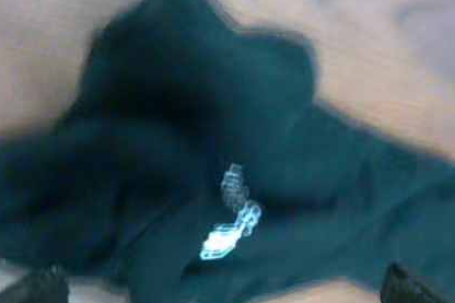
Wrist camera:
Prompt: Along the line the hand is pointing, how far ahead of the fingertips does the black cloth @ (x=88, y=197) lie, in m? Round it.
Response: 0.11

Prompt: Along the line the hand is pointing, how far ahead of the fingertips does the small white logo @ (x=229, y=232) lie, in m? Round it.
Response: 0.12

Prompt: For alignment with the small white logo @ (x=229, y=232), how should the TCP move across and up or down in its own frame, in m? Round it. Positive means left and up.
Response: -0.01, -0.07

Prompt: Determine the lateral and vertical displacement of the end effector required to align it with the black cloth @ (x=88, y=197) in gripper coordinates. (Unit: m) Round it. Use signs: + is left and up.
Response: 0.08, -0.04

